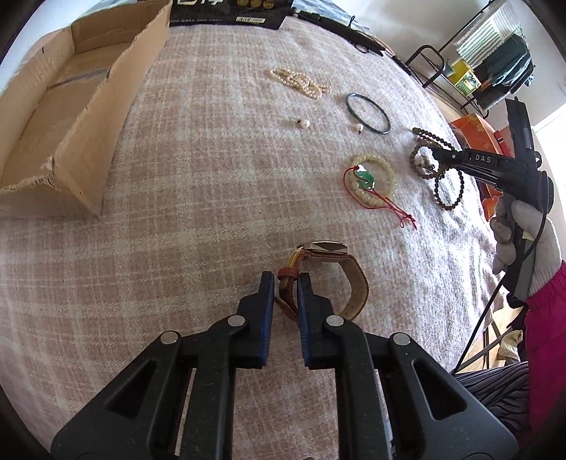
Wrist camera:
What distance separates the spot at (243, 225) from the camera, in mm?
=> 142 millimeters
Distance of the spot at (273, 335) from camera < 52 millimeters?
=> No
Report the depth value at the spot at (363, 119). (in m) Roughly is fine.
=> 0.23 meters
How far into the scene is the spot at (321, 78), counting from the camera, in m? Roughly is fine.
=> 0.23 meters
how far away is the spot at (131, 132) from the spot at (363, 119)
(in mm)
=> 240 millimeters
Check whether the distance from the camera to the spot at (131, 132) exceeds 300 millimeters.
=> No
